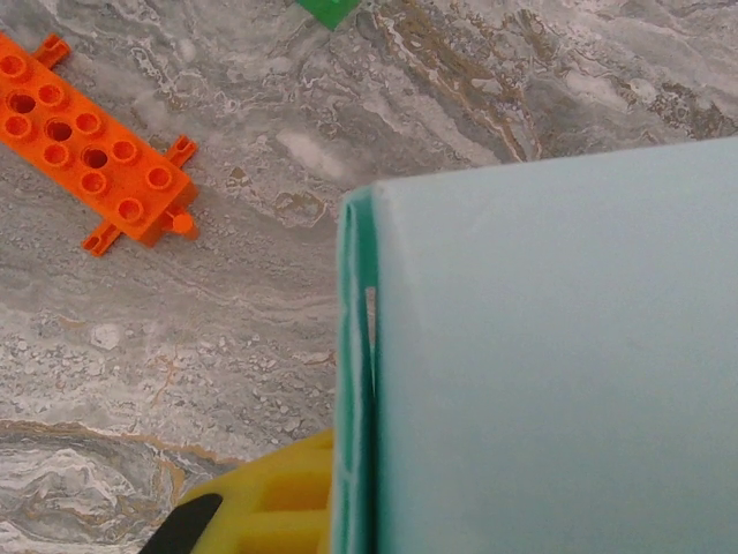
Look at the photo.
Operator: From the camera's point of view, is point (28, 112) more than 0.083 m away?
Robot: yes
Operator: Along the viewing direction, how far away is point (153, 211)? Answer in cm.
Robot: around 17.0 cm
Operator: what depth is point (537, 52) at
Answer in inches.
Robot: around 9.3 in
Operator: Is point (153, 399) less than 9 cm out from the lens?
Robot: no
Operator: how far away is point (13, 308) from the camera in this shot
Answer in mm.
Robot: around 174 mm
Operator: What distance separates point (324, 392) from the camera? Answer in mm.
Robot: around 195 mm
